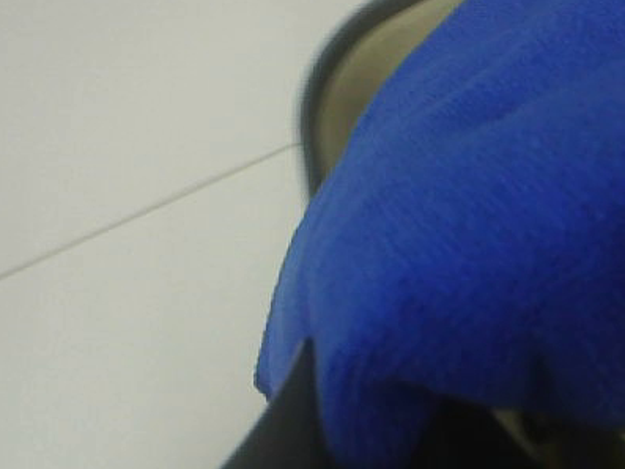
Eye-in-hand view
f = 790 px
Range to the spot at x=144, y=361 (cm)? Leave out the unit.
51.9

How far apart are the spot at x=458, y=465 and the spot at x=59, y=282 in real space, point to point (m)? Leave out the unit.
0.535

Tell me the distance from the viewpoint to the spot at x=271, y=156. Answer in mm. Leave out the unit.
523

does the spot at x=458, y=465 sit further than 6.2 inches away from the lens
No

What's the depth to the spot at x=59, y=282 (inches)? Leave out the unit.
22.8

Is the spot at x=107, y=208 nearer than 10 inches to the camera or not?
No

